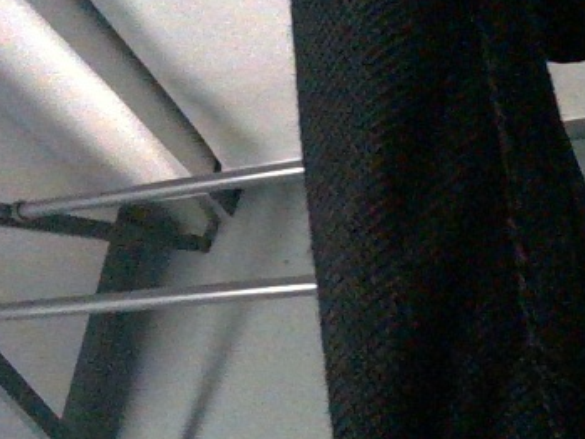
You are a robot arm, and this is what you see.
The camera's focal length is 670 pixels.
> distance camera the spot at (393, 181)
About 6.5 cm from the camera.
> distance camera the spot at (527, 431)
About 6.3 cm from the camera.
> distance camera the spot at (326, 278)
About 6.8 cm from the camera.
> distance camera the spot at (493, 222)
About 6.6 cm from the camera.
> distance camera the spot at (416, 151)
About 6.6 cm from the camera.
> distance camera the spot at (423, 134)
About 6.6 cm from the camera.
